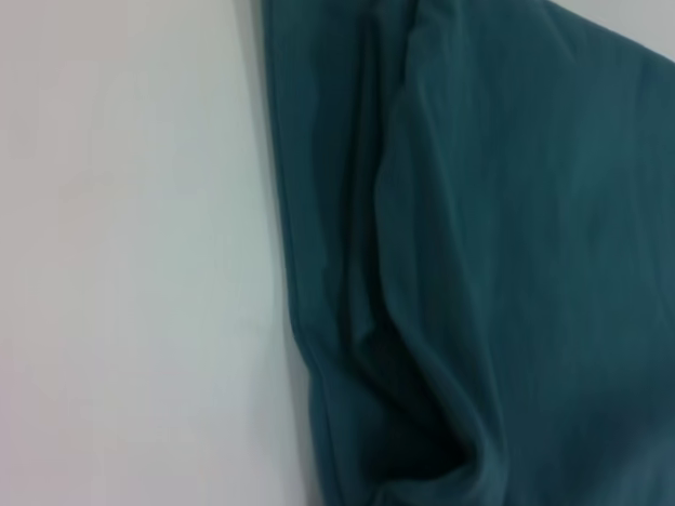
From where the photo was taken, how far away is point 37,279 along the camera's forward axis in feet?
0.578

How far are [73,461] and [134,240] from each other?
0.204 feet

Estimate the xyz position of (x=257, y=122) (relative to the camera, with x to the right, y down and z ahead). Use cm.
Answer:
(-2.7, -4.5, 22.7)

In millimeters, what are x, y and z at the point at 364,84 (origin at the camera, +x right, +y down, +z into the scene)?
(10, -61, 240)

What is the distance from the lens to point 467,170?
0.254 m

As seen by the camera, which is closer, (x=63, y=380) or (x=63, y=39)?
(x=63, y=380)

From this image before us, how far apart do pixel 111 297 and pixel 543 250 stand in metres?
0.172

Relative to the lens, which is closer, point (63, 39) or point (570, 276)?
point (63, 39)

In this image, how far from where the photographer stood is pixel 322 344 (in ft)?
0.686

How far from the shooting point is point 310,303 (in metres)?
0.211

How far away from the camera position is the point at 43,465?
16.4cm

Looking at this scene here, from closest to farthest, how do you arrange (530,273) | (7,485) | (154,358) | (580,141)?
(7,485), (154,358), (530,273), (580,141)

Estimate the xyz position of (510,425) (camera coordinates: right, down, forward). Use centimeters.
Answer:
(6.1, 6.1, 23.5)

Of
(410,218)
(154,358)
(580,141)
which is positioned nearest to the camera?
(154,358)

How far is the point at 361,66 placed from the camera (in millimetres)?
244

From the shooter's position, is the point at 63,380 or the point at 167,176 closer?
the point at 63,380

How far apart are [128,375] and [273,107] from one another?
103 millimetres

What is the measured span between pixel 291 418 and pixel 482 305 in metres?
0.085

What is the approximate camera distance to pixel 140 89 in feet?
0.682

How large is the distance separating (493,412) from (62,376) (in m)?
0.133

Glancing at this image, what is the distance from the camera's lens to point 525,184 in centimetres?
27.6

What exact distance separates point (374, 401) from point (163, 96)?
4.67 inches

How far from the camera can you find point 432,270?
0.219 metres
